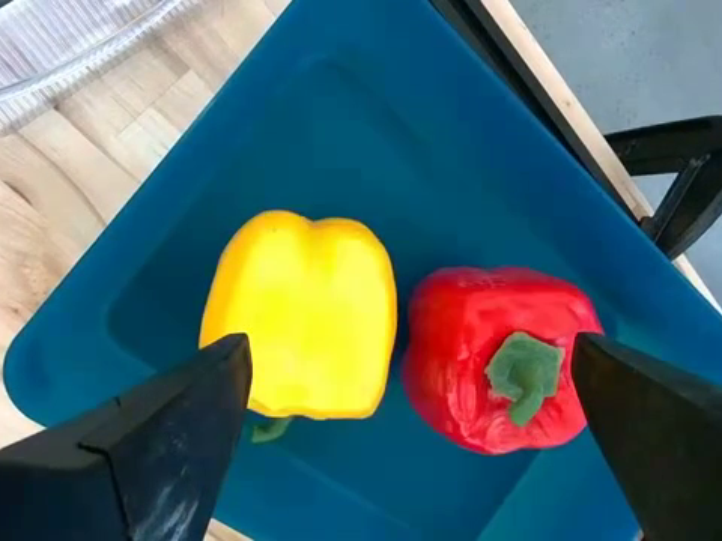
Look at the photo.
Prompt: Am I right that the spot at (421, 263) is closer to the camera than the spot at (558, 356), or not?
Response: No

Prompt: Find the depth of the blue bin at pixel (330, 136).
Response: 8.9 inches

Prompt: Let me know the depth of the spot at (504, 295).
Response: 7.2 inches

Prompt: Given the spot at (691, 332) and the spot at (555, 370), return the one farther from the camera.
Response: The spot at (691, 332)

Prompt: I want to know how far the spot at (112, 280) is from the camera.
Response: 8.1 inches

Prompt: What distance is there between the spot at (558, 356) and the spot at (421, 263)?
Response: 3.4 inches

Prompt: At what distance from the camera does the spot at (241, 217) appear?
Response: 8.7 inches

Prompt: What's the spatial distance between the blue bin at pixel (330, 136) and the spot at (241, 217)?
Response: 2.2 inches

